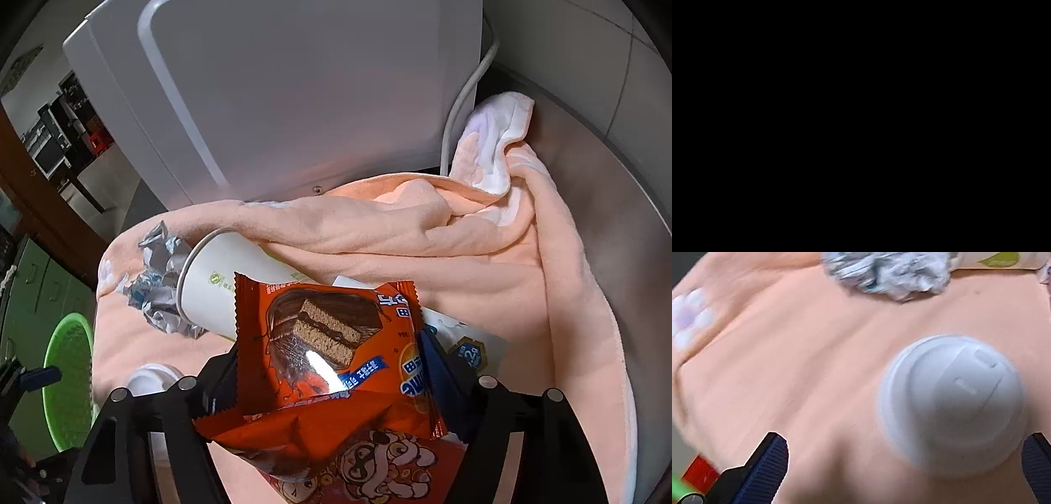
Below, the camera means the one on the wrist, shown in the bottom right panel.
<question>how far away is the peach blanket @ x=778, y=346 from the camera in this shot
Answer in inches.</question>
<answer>Looks like 7.7 in.</answer>
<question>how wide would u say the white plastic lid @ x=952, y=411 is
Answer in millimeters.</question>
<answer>Just about 87 mm.</answer>
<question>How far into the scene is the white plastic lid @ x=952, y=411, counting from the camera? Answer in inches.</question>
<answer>6.8 in, roughly.</answer>
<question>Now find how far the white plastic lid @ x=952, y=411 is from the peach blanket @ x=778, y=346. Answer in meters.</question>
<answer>~0.117 m</answer>
